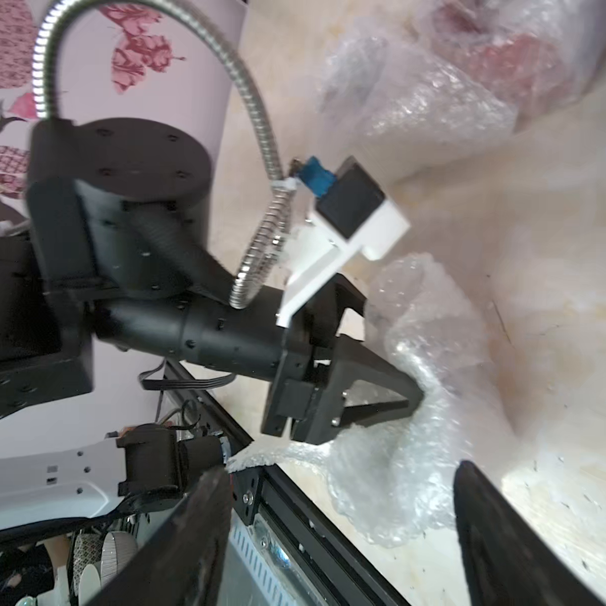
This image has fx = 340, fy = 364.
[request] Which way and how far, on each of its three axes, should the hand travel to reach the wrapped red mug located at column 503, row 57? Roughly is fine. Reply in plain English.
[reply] Should be 9 centimeters right, 11 centimeters up and 17 centimeters forward.
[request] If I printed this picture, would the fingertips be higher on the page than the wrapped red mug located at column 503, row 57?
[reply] No.
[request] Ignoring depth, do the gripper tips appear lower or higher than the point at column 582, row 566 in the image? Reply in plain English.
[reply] In the image, the gripper tips appear higher than the point at column 582, row 566.
